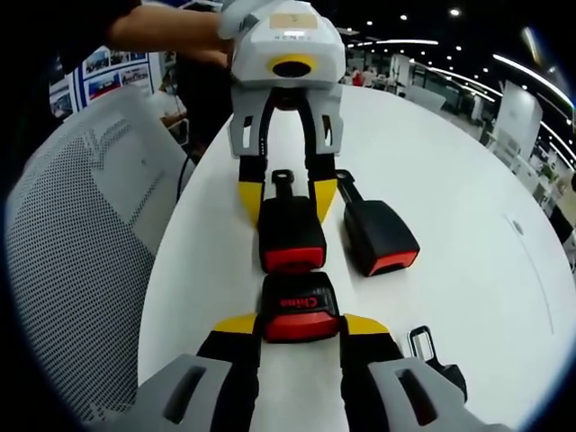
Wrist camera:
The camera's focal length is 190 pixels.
### which one is more distant the spot at [434, 333] or the spot at [351, 154]
the spot at [351, 154]

### Quick one: depth of the spot at [379, 80] (meters)?
about 3.722 m

### What's the z-distance of the spot at [220, 153] from the camera (meters)?
about 0.313 m

### Is the spot at [281, 114] further away from the camera than the spot at [185, 196]? Reply YES or NO.
YES

### In this image, is the spot at [383, 200] over 0.1 m away from the camera? Reply YES or NO.
YES

